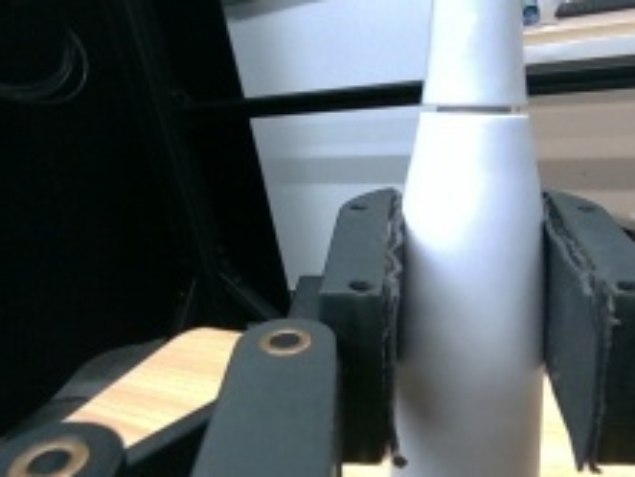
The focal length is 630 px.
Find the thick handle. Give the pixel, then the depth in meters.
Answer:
(472,334), 0.094 meters

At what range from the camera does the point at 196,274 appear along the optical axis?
5.388 feet

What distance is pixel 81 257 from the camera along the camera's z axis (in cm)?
146.4

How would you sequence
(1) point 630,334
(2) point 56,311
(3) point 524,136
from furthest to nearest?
(2) point 56,311
(3) point 524,136
(1) point 630,334

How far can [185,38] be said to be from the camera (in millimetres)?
1505

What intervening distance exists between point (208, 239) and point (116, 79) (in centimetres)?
43.4

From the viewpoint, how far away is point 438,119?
0.10 meters

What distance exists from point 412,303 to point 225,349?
51.9 cm

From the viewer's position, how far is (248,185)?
1.67 m

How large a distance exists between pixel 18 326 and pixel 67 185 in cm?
30.3

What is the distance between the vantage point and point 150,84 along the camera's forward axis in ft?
4.76

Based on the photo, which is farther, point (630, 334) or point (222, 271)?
point (222, 271)

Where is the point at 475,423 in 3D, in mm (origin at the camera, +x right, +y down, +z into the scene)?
(25, 29, 97)

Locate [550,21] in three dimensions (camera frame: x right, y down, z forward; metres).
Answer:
(0.526, -0.491, 1.328)

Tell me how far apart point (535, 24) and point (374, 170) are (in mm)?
511

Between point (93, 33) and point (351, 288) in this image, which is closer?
point (351, 288)

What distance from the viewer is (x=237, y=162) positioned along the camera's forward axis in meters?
1.65

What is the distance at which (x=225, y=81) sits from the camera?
5.026 feet
